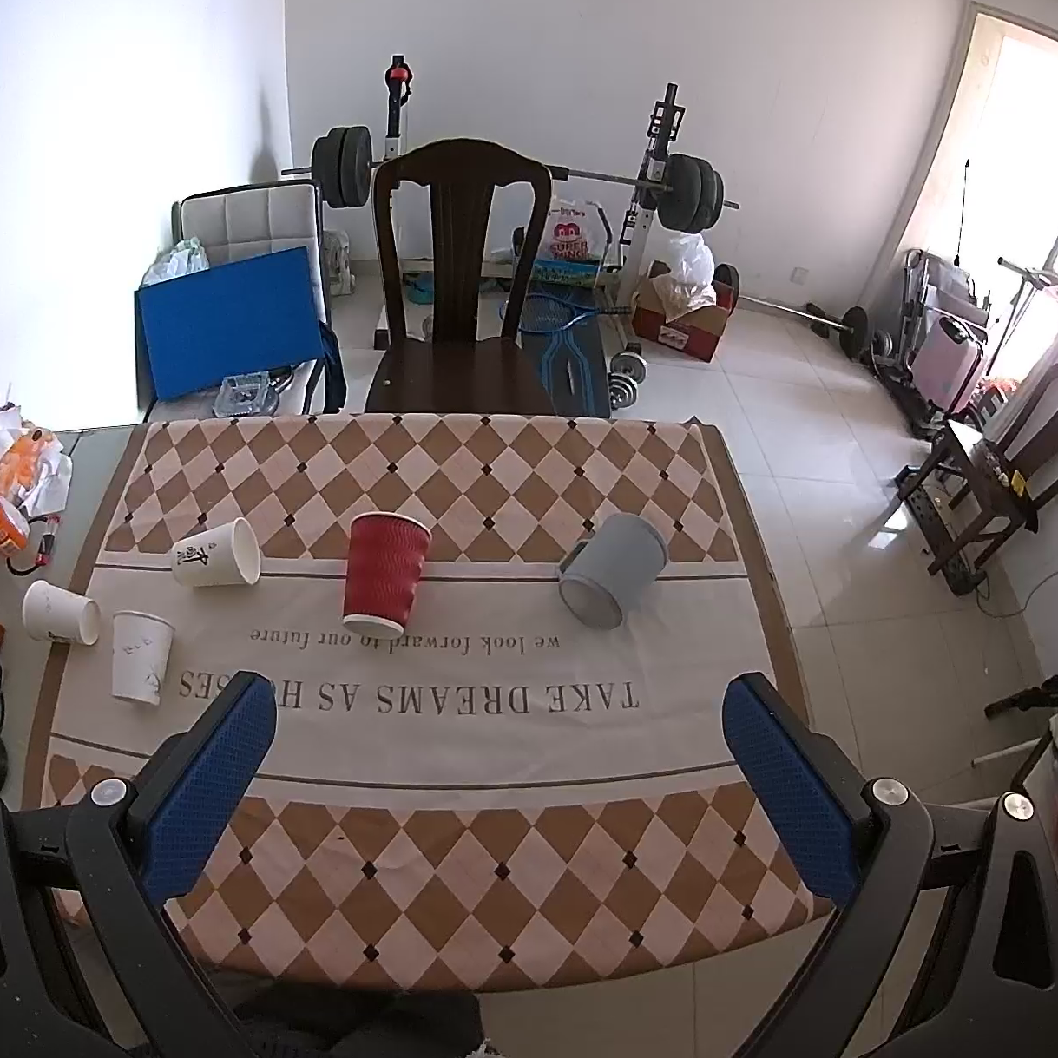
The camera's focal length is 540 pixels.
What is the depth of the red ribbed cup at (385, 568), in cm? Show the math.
Actual span: about 12.4 cm
Edges: (378, 637), (392, 513)
Span in the image = sqrt((392 - 378)^2 + (637 - 513)^2) = 125 px
Depth = focal length * actual span / span in the image = 540 * 12.4 / 125 = 53.6 cm
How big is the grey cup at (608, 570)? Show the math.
Actual span: about 12.4 cm
Edges: (574, 614), (646, 521)
Span in the image = sqrt((646 - 574)^2 + (614 - 521)^2) = 118 px
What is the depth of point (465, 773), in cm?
46.9
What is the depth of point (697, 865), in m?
0.42
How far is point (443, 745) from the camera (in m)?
0.48
